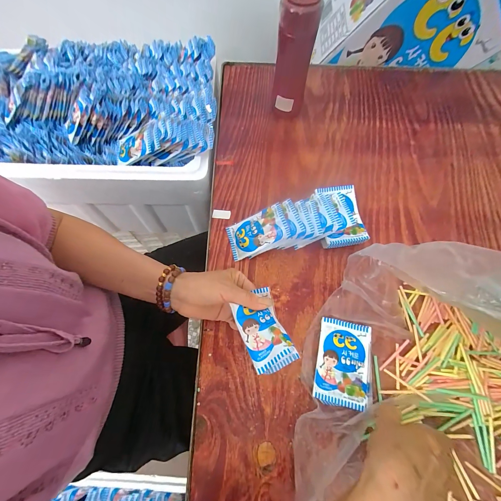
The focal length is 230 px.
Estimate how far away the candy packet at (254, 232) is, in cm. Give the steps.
Opposite edges: (230, 244), (286, 220)
True size ≈ 10.2 cm
Size in pixels = sqrt((286 - 230)^2 + (244 - 220)^2) = 61 px
Depth = focal length * true size / size in pixels = 230 * 10.2 / 61 = 38.5 cm
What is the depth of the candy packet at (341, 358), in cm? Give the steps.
Opposite edges: (341, 320), (341, 407)
True size ≈ 12.2 cm
Size in pixels = 407 - 320 = 87 px
Depth = focal length * true size / size in pixels = 230 * 12.2 / 87 = 32.3 cm
